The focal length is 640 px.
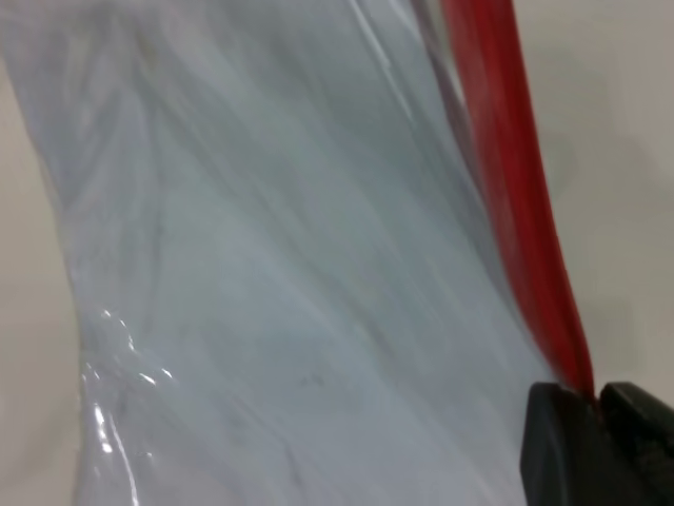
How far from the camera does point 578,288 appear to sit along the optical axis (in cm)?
23.8

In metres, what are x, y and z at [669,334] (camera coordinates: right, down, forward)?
(0.118, 0.027, 0.225)

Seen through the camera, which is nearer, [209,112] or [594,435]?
[594,435]

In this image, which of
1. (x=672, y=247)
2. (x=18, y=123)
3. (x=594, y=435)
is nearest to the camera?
(x=594, y=435)

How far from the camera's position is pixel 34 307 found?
30.1cm

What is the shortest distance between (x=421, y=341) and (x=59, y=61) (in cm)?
23.0

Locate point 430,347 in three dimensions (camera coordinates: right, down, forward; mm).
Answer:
(39, 35, 253)

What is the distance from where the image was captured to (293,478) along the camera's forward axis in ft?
0.83

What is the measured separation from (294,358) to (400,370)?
1.74 inches

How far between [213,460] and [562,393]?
18.0 cm

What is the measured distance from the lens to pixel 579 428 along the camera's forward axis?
107 millimetres

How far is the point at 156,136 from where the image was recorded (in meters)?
0.30

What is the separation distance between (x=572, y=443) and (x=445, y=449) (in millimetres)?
143

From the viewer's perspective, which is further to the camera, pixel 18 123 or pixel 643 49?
pixel 18 123

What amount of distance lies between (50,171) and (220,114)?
9.5 cm

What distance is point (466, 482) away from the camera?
0.776 feet

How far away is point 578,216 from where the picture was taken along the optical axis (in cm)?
24.5

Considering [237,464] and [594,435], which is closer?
[594,435]

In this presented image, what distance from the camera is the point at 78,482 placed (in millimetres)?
275

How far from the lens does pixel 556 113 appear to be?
258 millimetres

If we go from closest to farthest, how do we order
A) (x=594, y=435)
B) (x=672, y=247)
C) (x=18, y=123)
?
(x=594, y=435), (x=672, y=247), (x=18, y=123)

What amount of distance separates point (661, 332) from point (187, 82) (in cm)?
22.5

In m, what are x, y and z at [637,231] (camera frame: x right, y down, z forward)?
(0.113, -0.010, 0.238)
